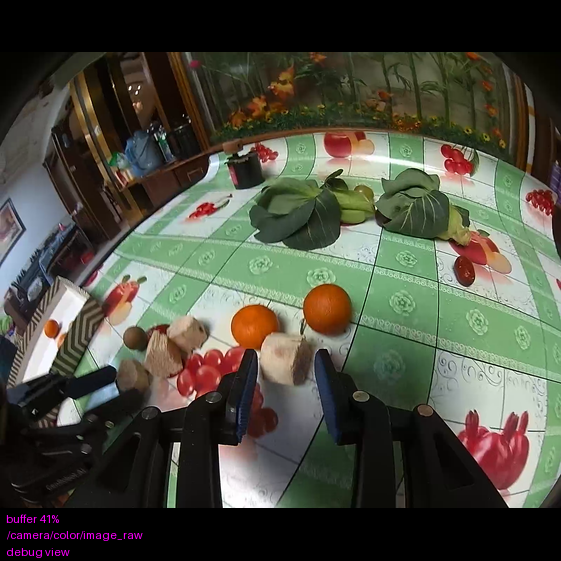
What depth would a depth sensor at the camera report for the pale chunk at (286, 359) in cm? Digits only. 10.9
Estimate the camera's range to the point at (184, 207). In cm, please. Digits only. 35.7
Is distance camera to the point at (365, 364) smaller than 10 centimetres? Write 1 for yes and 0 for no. 0
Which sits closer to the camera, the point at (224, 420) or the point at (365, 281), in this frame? point at (224, 420)
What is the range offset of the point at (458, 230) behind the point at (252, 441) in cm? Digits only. 4.3
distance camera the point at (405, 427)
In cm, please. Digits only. 6.0
